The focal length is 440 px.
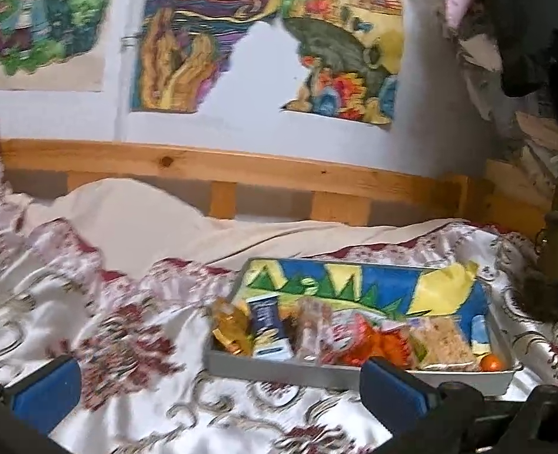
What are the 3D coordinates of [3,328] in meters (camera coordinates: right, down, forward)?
(-0.272, 0.099, 0.362)

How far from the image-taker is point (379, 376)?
0.397ft

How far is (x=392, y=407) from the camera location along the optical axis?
0.111m

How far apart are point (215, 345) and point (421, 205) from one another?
22.43 inches

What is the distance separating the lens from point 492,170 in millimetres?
875

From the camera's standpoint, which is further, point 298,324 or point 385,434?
point 298,324

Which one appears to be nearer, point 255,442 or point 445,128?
point 255,442

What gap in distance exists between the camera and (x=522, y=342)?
50.3cm

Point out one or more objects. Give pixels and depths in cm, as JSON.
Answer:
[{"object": "wooden bed rail", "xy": [218, 168], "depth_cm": 77.5}, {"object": "yellow-gold packet", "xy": [232, 331], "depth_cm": 49.4}]

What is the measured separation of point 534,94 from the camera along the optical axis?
0.610 meters

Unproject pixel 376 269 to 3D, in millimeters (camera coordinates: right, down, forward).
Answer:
(154, 65, 672)

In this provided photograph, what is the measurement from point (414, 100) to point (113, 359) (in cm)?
77.5

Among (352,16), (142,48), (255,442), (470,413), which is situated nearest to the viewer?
(470,413)

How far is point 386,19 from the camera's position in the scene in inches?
32.59

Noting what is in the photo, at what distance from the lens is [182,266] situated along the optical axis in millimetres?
631

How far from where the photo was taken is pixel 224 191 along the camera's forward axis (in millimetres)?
788

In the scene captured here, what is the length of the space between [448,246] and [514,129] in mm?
245

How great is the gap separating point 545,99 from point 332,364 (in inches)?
21.05
